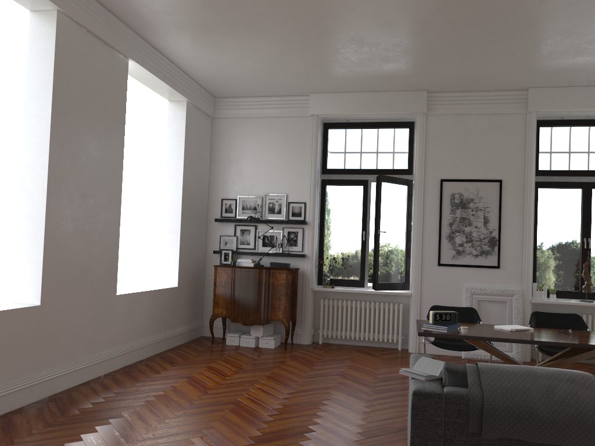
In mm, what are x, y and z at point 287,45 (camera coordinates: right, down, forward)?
(-118, -2322, 6337)

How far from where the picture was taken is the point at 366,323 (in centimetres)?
812

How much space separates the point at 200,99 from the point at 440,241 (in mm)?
4311

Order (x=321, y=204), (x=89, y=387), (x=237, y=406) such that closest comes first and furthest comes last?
(x=237, y=406)
(x=89, y=387)
(x=321, y=204)

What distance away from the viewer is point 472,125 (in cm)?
780

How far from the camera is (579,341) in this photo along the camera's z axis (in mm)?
4728

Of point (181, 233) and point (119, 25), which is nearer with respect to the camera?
point (119, 25)

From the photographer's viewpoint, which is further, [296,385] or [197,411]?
[296,385]

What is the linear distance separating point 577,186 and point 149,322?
6.48m

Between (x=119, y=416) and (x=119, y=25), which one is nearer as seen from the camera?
(x=119, y=416)

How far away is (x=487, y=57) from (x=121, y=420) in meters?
5.81

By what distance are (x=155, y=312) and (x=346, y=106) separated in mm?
4215

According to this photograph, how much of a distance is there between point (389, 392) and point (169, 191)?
4298 mm

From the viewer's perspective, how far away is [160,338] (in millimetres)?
7081

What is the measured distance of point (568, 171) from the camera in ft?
25.4

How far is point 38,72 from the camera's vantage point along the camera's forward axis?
4860 millimetres

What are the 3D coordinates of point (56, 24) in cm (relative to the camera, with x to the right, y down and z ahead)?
(-226, -197, 484)

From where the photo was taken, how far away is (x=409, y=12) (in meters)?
5.35

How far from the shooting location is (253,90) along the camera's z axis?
8.21 m

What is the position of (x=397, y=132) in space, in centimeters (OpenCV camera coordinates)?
(161, -165, 831)

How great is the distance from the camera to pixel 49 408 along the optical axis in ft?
14.9

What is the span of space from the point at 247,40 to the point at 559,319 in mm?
5006

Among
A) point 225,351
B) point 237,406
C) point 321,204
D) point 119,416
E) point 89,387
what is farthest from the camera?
point 321,204
